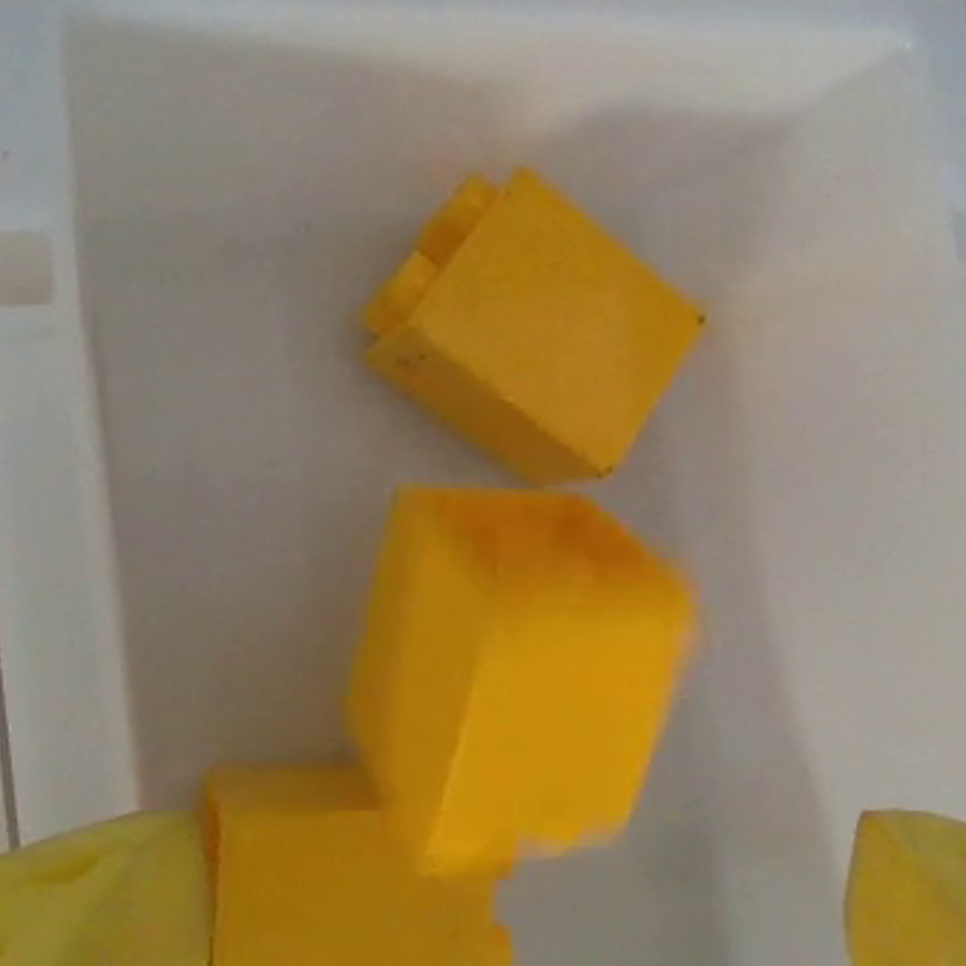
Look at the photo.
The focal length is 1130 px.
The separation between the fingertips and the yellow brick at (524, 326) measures nine centimetres.
